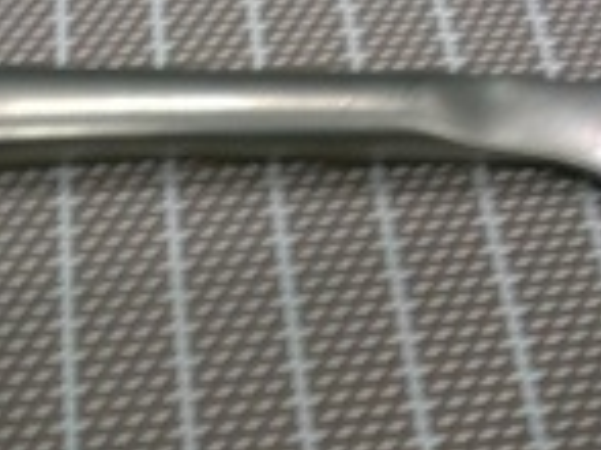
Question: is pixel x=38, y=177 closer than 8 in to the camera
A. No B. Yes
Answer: B

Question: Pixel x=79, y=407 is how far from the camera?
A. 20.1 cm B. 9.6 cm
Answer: B

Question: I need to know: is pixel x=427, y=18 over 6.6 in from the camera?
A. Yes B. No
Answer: B

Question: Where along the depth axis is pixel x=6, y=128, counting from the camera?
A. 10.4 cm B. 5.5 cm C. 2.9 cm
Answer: A

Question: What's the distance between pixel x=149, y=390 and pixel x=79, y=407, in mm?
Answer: 8 mm

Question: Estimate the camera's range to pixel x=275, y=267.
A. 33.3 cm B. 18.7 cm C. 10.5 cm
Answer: C

